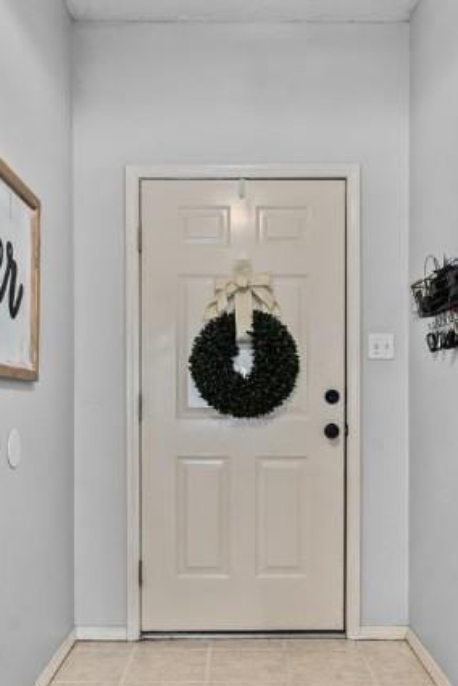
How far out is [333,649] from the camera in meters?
3.09

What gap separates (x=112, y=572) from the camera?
3269 millimetres

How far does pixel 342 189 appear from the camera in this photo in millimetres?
3334

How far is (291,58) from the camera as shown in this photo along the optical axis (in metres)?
3.36

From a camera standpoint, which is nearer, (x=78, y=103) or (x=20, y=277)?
(x=20, y=277)

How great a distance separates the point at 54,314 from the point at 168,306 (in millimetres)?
512

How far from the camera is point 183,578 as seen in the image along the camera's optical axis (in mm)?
3263

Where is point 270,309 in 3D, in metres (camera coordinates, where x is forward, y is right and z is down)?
(3.27, 0.17, -0.14)

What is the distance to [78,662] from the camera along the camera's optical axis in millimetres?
2977

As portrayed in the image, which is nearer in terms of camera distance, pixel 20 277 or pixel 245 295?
pixel 20 277

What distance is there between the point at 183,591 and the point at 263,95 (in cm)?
214

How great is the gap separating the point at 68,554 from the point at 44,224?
1341 mm

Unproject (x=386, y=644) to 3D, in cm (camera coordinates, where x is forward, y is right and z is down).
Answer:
(315, 65, 125)

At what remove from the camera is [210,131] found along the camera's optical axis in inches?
132

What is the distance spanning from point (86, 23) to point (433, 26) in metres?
1.45

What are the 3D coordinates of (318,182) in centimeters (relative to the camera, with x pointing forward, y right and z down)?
(333, 38, -68)

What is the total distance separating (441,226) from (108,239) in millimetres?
1387

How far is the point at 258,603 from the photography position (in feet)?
10.7

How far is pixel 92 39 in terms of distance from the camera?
11.1ft

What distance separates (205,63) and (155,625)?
2398 mm
